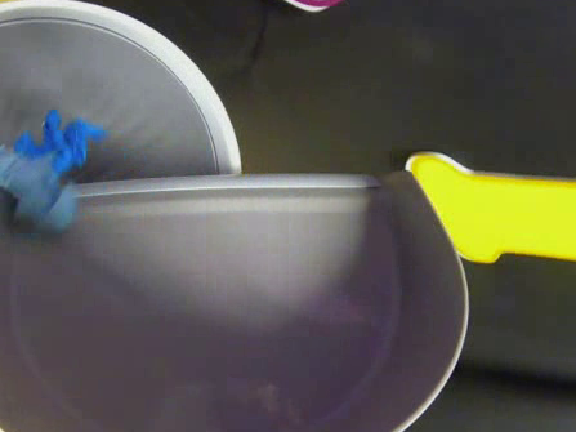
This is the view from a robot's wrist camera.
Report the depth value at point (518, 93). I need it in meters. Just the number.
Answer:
0.237
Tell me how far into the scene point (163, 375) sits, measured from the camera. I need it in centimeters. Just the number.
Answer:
14.9
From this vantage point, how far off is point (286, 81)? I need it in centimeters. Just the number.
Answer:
34.1
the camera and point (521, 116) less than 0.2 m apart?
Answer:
No.
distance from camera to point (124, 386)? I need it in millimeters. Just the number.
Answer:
142
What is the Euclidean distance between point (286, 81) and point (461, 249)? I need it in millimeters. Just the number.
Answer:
244
